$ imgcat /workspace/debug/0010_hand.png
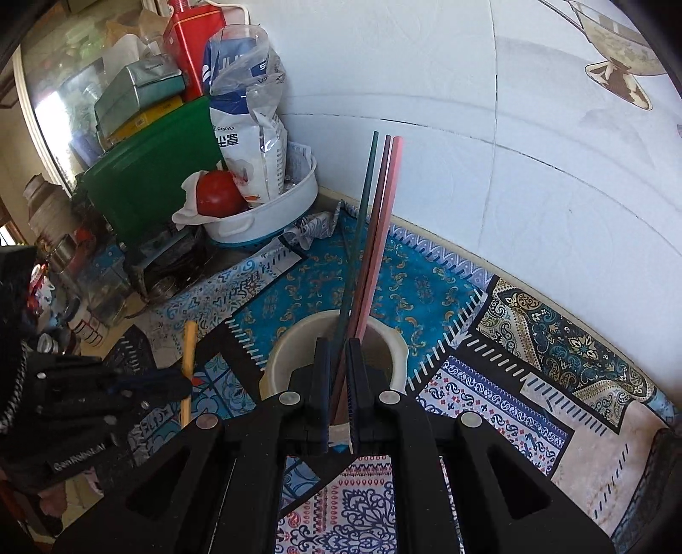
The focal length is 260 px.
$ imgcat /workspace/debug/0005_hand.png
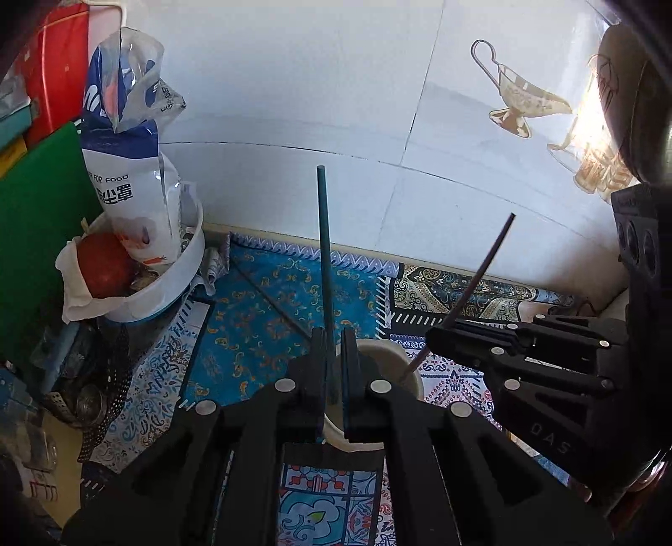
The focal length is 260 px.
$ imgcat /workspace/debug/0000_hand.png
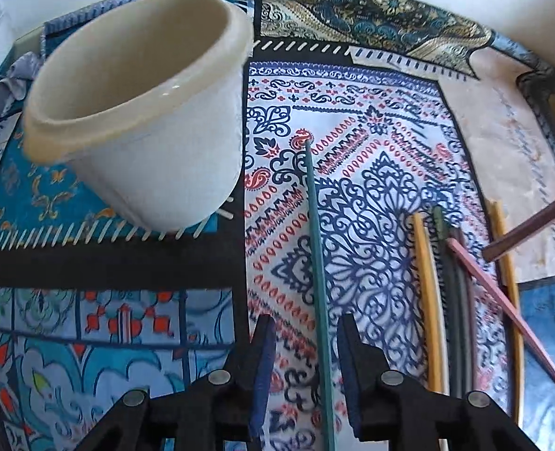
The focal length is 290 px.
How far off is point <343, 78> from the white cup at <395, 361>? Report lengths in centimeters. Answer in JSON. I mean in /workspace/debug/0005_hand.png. {"result_cm": 25.7}
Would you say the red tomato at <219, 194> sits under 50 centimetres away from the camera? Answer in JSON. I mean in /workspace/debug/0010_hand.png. {"result": true}
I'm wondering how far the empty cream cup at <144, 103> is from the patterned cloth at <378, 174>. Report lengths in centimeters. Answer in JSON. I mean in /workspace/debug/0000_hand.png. {"result_cm": 14.8}
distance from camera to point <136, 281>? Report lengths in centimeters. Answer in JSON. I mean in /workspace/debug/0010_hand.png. {"result_cm": 31.8}
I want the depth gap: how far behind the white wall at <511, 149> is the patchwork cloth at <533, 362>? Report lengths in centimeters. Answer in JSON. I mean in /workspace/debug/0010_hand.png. {"result_cm": 5.0}
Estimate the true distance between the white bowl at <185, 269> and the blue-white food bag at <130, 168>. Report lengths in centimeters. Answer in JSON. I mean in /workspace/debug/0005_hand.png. {"result_cm": 12.7}
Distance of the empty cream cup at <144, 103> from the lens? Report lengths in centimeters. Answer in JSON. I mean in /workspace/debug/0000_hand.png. {"result_cm": 6.7}
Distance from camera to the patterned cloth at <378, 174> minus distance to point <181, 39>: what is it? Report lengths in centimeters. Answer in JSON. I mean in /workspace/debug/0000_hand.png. {"result_cm": 7.0}
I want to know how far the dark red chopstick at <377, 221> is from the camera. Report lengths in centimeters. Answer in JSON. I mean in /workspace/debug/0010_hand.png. {"result_cm": 15.6}
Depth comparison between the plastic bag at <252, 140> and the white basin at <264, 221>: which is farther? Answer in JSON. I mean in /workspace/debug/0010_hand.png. {"result": "white basin"}
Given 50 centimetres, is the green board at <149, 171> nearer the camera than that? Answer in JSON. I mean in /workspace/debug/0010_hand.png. {"result": true}
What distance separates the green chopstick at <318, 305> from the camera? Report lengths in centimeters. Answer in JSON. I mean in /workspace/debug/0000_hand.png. {"result_cm": 14.2}
